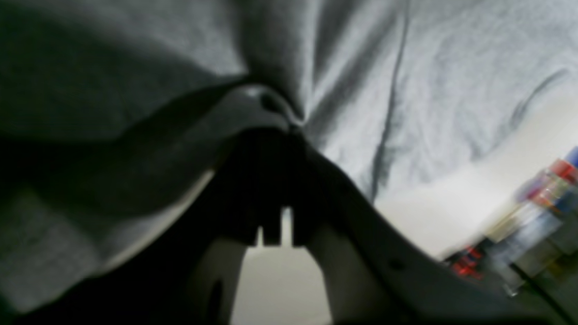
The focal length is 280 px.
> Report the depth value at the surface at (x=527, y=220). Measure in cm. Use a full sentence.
The distance from the camera to the surface at (x=527, y=220) is 66.0 centimetres.
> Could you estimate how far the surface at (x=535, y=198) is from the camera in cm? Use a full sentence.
Looking through the camera, the surface at (x=535, y=198) is about 59.1 centimetres away.
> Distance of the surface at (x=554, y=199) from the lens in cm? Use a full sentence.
From the lens, the surface at (x=554, y=199) is about 64.6 centimetres away.
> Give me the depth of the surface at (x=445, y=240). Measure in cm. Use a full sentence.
The photo places the surface at (x=445, y=240) at a depth of 47.7 centimetres.
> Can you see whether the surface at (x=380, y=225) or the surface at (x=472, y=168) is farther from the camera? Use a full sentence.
From the camera's viewpoint, the farther of the surface at (x=380, y=225) and the surface at (x=472, y=168) is the surface at (x=472, y=168).
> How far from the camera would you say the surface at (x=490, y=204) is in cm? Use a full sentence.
The distance between the lens and the surface at (x=490, y=204) is 45.2 centimetres.
